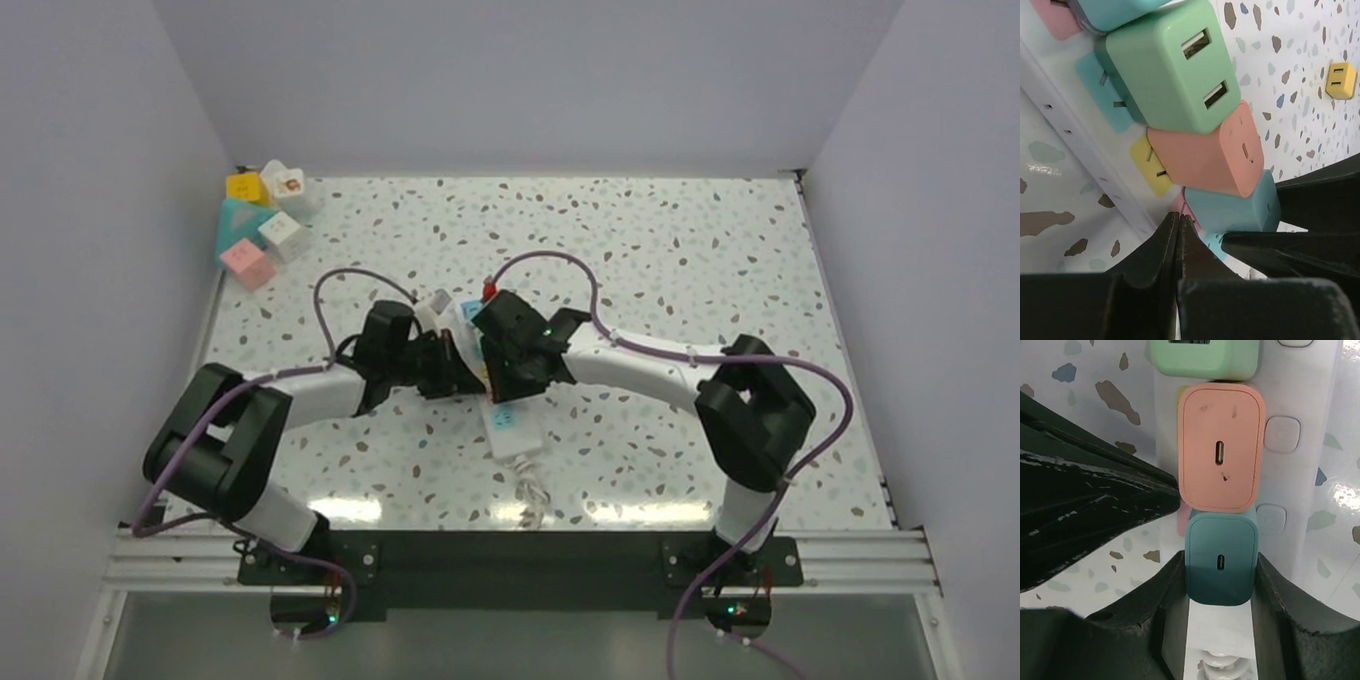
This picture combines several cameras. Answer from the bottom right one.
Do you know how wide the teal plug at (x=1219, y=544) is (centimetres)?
2.7
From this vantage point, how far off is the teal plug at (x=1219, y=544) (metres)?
0.116
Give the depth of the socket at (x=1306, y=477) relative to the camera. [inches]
5.6
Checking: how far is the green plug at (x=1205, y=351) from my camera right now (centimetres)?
8.5
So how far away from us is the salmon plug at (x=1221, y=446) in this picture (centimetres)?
10.0
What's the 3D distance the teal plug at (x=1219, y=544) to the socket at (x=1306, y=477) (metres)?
0.054
